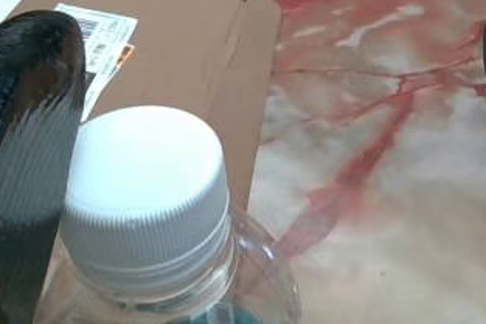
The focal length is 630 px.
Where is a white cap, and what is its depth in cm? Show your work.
Pixel: (146, 186)
Edges: (145, 106), (145, 303)
Size in pixels = 303 - 106 = 197 px
Real size ≈ 3.1 cm
Depth = focal length × real size / size in pixels = 630 × 3.1 / 197 = 9.9 cm
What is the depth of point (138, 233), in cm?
8.9
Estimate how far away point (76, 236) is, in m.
0.093
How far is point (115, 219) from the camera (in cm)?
8.8
